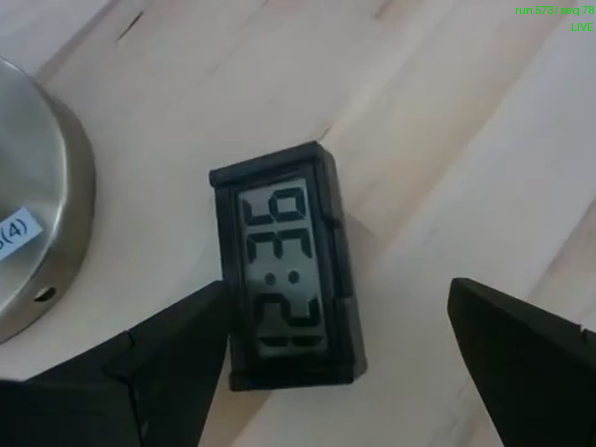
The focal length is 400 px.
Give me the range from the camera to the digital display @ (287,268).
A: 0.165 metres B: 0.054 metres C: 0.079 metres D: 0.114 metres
D
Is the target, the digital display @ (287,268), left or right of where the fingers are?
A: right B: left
B
